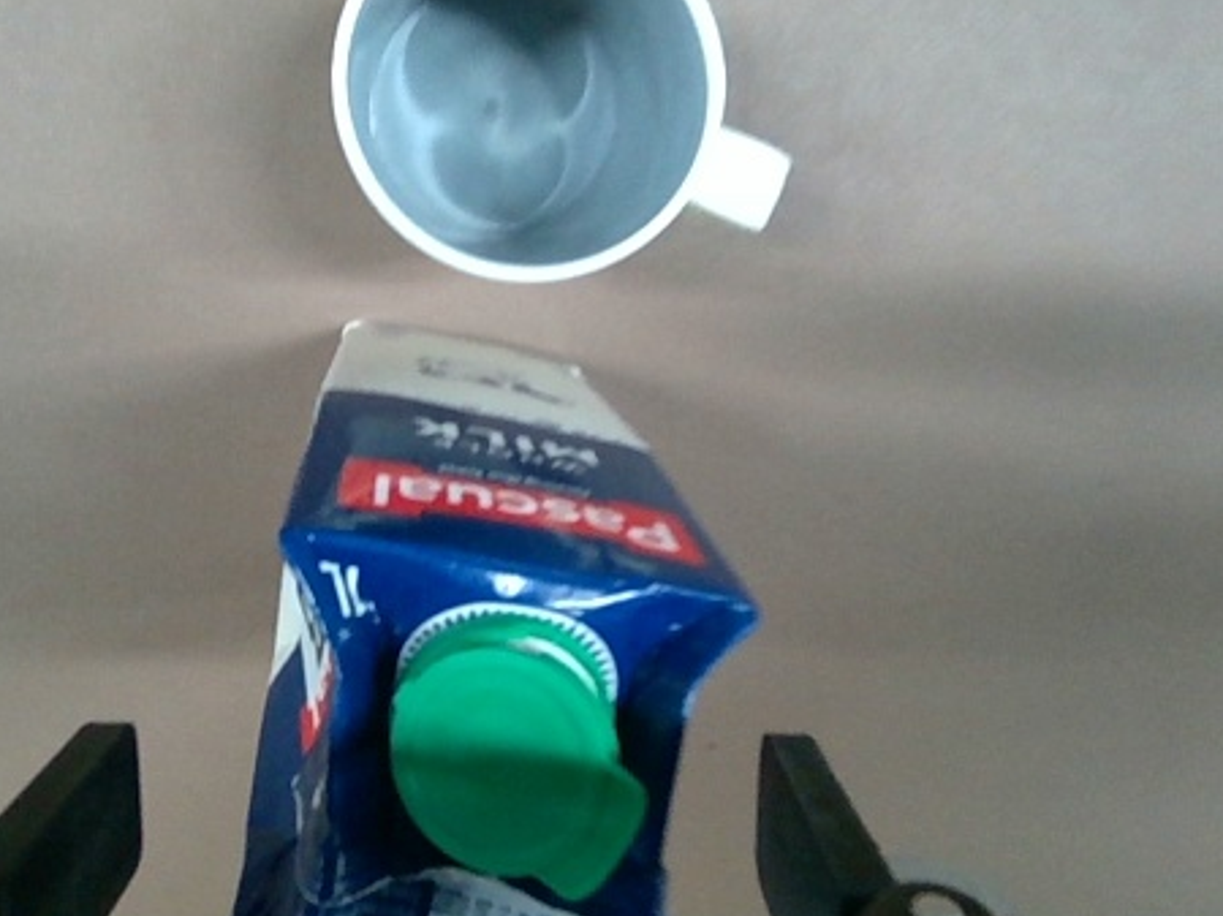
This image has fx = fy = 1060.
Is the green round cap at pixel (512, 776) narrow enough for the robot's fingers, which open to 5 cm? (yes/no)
yes
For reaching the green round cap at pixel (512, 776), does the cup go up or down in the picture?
down
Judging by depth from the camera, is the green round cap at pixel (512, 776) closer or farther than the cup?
closer
